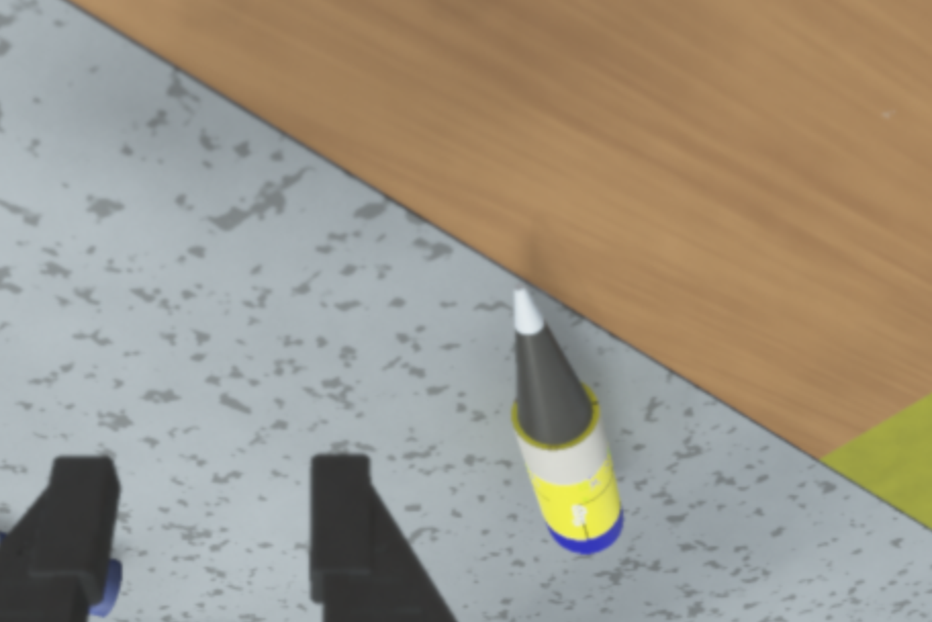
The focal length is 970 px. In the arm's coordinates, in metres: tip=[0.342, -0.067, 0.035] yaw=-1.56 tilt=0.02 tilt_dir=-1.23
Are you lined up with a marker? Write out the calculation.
Marker: pixel (563, 438)
Going straight down, the gripper lands at: (231, 209)
Gap right in the image: about 0.062 m
Gap up in the image: about -0.049 m
Image right, in the arm's axes = (cos(yaw), sin(yaw)) = (cos(-1.56), sin(-1.56)) = (0.011, -1.000)
Image up, in the arm's axes = (-sin(yaw), cos(yaw)) = (1.000, 0.011)
Move = gap right * image right + gap up * image up = 0.062 * (0.011, -1.000) + (-0.049) * (1.000, 0.011) = (-0.048, -0.063) m
Target = tip + move = (0.342, -0.067) + (-0.048, -0.063) = (0.294, -0.130) m
Length of the move = sqrt((-0.048)^2 + (-0.063)^2) = 0.079 m
Lined up (within 0.02 m)? 0.079 >= 0.02, so no
